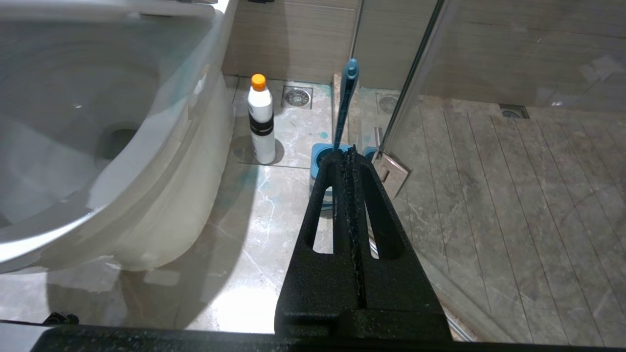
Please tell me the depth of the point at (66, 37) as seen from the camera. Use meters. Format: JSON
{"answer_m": 0.549}
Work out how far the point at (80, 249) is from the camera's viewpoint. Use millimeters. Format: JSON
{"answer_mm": 387}
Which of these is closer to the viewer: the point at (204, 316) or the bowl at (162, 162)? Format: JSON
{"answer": "bowl at (162, 162)"}
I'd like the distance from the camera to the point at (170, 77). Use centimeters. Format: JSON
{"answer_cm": 49.3}
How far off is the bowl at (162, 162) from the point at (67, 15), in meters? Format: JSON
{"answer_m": 0.347}
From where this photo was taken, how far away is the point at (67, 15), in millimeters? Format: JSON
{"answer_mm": 535}
